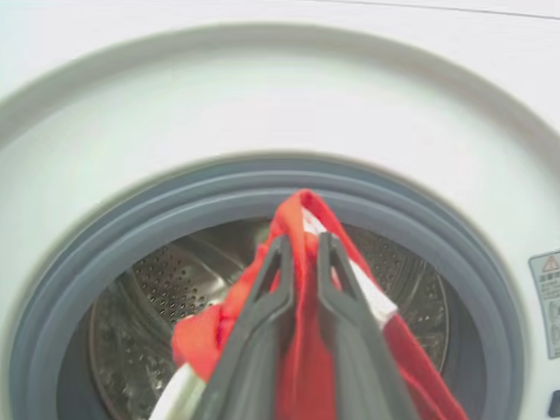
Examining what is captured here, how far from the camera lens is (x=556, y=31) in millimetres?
174

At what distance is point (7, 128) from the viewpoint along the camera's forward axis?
0.190 metres

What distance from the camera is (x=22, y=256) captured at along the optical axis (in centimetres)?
21.3

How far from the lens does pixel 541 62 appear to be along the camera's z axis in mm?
177

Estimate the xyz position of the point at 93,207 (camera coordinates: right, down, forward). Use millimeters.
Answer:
(-100, -1, 207)

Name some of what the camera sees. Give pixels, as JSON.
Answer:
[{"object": "steel drum", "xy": [150, 299]}, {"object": "red garment", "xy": [304, 382]}]

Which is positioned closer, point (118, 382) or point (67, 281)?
point (67, 281)

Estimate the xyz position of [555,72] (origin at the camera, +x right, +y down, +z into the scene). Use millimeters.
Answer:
(141, -71, 178)

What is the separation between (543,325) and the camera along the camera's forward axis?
230 mm

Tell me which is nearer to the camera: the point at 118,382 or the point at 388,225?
the point at 388,225

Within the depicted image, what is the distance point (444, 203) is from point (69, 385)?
0.882 ft

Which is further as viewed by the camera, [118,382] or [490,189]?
[118,382]

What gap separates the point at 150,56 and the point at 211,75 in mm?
29

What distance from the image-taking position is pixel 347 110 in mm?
195

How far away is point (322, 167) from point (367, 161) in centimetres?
2.5

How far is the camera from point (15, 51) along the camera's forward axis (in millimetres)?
175

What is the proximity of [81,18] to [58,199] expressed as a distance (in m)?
0.092

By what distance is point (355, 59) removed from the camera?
0.608ft
